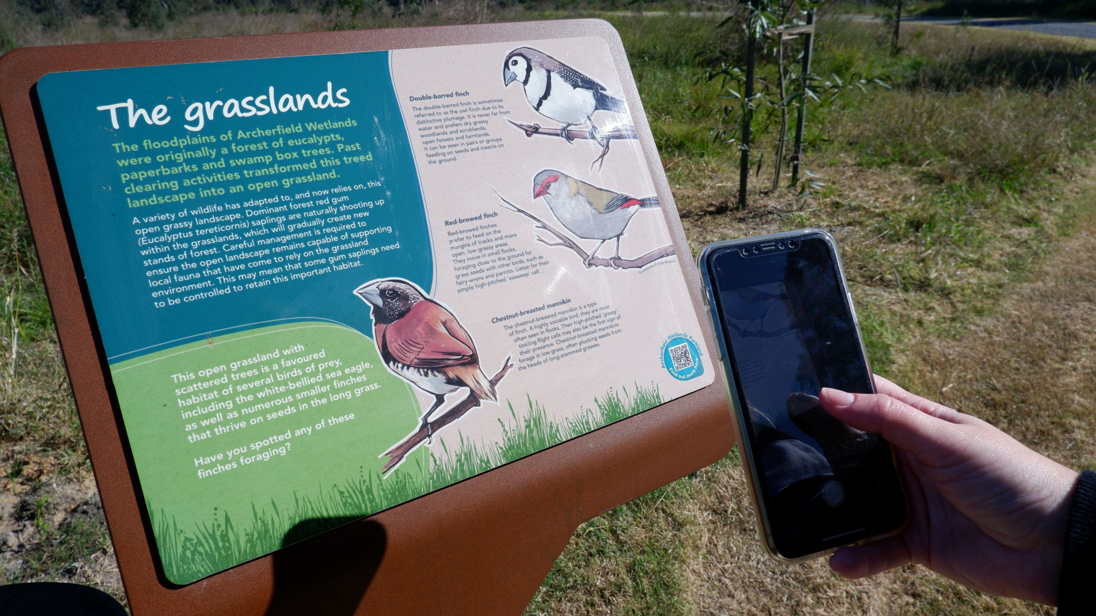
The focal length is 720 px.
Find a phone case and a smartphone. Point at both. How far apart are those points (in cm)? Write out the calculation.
Phone case: pixel (732, 386), depth ≈ 32.6 cm
Smartphone: pixel (783, 387), depth ≈ 33.2 cm
Gap across the image ≈ 2.5 cm
Depth gap = 33.2 - 32.6 = 0.6 cm
Straight-line distance = sqrt(gap across the image^2 + depth gap^2) = sqrt(2.5^2 + 0.6^2) = 2.6 cm
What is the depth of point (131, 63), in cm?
29.5
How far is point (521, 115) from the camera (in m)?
0.363
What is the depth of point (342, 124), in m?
0.321
